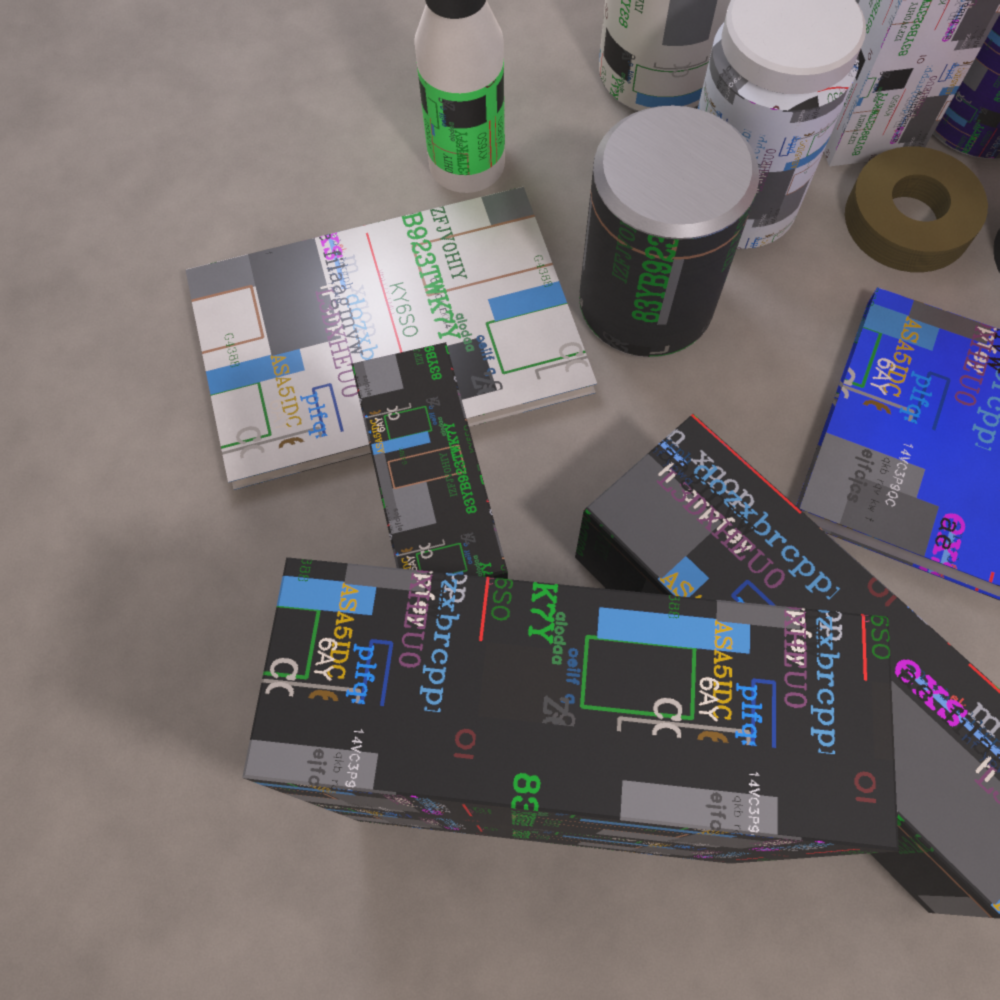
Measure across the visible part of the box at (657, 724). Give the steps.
Real size ≈ 16.4 cm
Edge pixels: (261, 686), (893, 748)
Size in pixels = √((893 - 261)² + (748 - 686)²) = 635 px
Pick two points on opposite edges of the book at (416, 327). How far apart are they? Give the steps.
Real size ≈ 19.4 cm
Edge pixels: (208, 380), (562, 291)
Size in pixels = √((562 - 208)² + (380 - 291)²) = 365 px
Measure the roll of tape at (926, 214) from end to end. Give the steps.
Real size ≈ 7.0 cm
Edge pixels: (856, 180), (973, 238)
Size in pixels = √((973 - 856)² + (238 - 180)²) = 131 px
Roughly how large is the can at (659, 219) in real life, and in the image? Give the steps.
Real size ≈ 12.4 cm
Edge pixels: (614, 348), (698, 109)
Size in pixels = √((698 - 614)² + (348 - 109)²) = 253 px
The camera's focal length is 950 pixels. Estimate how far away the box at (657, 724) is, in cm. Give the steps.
Depth = focal length · real size / size in pixels = 950 · 16.4 / 635 = 24.5 cm
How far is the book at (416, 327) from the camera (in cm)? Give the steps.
Depth = focal length · real size / size in pixels = 950 · 19.4 / 365 = 50.5 cm
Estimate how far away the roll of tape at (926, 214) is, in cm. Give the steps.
Depth = focal length · real size / size in pixels = 950 · 7.0 / 131 = 50.8 cm
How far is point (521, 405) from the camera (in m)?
0.50
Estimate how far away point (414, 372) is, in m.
0.34
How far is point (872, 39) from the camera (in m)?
0.49
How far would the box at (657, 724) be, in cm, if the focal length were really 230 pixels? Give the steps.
Depth = focal length · real size / size in pixels = 230 · 16.4 / 635 = 5.9 cm
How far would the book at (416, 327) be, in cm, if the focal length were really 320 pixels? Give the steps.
Depth = focal length · real size / size in pixels = 320 · 19.4 / 365 = 17.0 cm
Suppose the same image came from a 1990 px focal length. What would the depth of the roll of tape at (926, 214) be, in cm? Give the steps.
Depth = focal length · real size / size in pixels = 1990 · 7.0 / 131 = 106.3 cm
